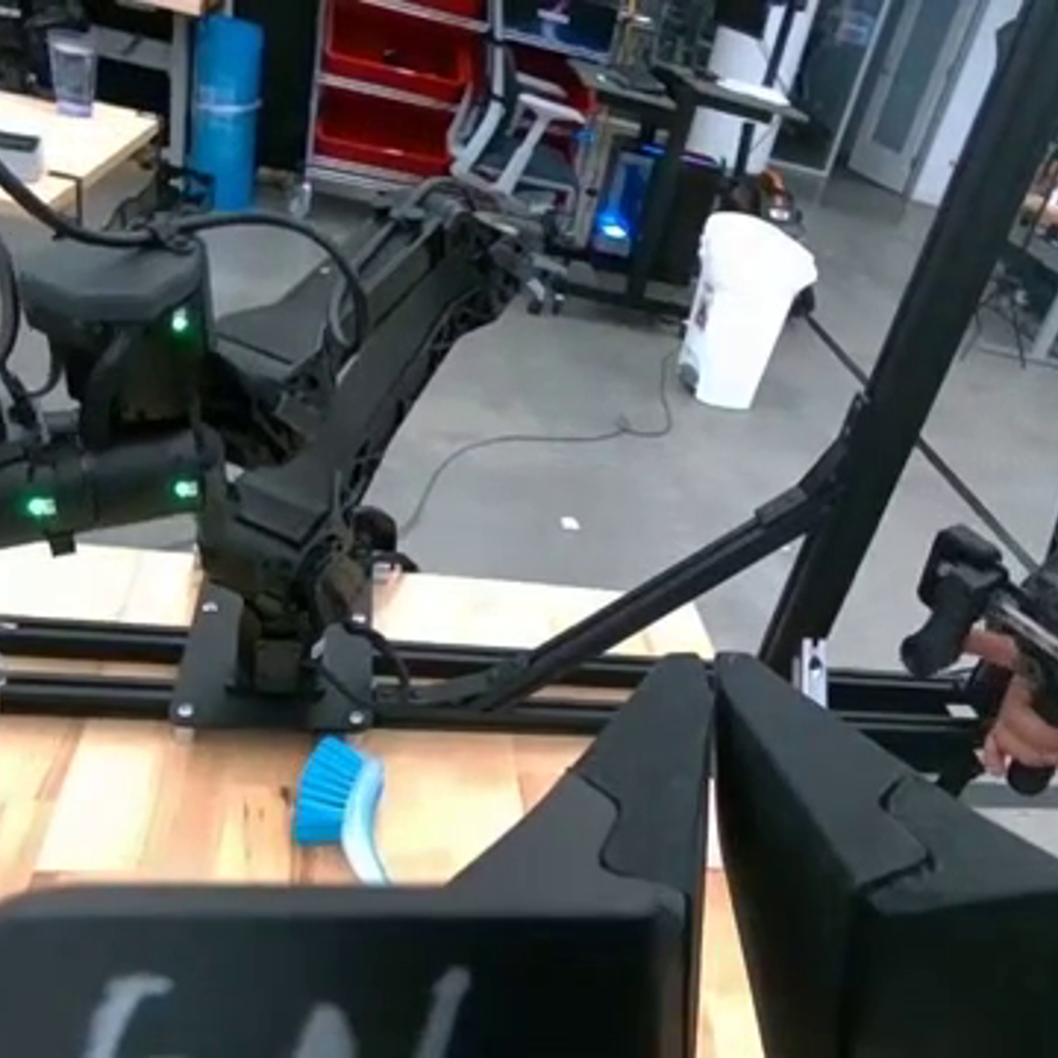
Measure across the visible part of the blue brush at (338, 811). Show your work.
True span ≈ 4.6 cm
Edge pixels: (294, 814), (373, 810)
Span in pixels = √((373 − 294)² + (814 − 810)²) = 79 px
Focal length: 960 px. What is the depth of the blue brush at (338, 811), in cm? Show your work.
Distance = focal length × true span / span in pixels = 960 × 4.6 / 79 = 55.9 cm
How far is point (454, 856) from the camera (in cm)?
59.3
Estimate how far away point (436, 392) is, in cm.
305.6
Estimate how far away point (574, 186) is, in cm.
386.1
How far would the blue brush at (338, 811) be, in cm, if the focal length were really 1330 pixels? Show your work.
Distance = focal length × true span / span in pixels = 1330 × 4.6 / 79 = 77.4 cm
